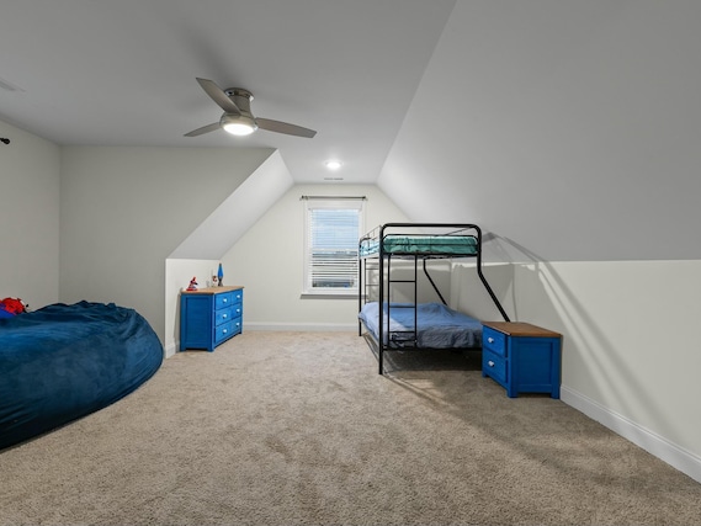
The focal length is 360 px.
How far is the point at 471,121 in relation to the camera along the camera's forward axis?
2.51m

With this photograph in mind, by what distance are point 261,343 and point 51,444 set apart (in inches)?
108

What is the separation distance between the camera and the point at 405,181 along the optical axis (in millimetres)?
4472

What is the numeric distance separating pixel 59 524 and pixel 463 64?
297cm

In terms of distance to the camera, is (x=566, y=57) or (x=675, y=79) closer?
(x=675, y=79)

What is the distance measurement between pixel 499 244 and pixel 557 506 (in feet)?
7.98

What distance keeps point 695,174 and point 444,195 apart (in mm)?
2449

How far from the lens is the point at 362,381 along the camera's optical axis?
10.6ft

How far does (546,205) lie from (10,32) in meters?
3.44

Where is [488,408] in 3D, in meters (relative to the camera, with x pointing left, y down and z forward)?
(-1.01, 1.07, 2.69)

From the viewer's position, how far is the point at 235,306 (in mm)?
4974

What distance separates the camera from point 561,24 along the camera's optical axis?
5.07 ft

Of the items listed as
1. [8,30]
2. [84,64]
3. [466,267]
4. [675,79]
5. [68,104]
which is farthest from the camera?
[466,267]

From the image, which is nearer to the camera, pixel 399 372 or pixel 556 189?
pixel 556 189

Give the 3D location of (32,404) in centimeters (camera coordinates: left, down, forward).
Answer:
(190, 84, 204)

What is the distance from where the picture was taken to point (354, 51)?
86.5 inches

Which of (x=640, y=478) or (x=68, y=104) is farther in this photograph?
(x=68, y=104)

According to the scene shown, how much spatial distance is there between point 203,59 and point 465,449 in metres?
2.86

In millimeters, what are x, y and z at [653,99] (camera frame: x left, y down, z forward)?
(-1147, -622, 1417)

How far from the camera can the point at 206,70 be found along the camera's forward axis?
238 cm

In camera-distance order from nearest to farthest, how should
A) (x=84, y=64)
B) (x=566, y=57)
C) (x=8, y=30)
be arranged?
(x=566, y=57), (x=8, y=30), (x=84, y=64)

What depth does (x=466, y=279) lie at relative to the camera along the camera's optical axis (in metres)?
4.92

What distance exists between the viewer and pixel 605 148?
69.2 inches
